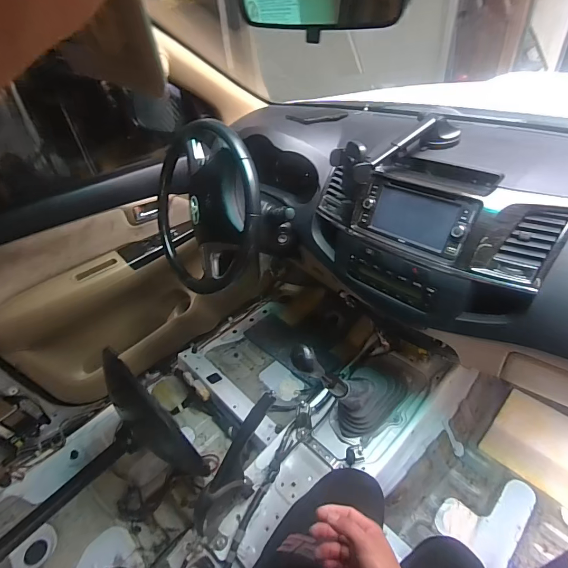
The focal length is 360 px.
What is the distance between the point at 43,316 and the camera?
3.328ft

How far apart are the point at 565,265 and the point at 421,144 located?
304mm

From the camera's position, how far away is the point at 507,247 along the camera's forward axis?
1.812 feet

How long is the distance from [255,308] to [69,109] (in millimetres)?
1207

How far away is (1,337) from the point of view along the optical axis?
0.929m

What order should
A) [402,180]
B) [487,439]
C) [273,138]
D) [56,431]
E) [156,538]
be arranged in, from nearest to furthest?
[402,180] < [273,138] < [156,538] < [487,439] < [56,431]

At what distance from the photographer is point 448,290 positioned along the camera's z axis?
60.7cm

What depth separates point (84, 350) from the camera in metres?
1.153

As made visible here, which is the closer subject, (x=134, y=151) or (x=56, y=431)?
(x=56, y=431)

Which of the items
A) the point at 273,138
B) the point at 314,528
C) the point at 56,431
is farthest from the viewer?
the point at 56,431

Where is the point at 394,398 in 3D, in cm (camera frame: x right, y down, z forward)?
(27.5, 28.7, 89.6)

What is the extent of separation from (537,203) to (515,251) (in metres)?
0.083

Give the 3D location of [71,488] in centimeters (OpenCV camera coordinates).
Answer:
(-45.8, 43.8, 77.1)

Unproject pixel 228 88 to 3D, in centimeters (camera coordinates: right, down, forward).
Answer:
(-16.0, -56.0, 103.1)

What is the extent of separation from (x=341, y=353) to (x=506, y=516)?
0.597 m

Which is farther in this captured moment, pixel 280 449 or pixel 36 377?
pixel 36 377

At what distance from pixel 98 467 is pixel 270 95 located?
1.106 meters

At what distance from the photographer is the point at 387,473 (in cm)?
83.6

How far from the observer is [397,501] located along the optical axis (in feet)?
2.815

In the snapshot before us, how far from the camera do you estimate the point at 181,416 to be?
112.6 cm

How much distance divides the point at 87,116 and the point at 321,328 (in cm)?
143.9

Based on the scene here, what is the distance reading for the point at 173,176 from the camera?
2.898ft
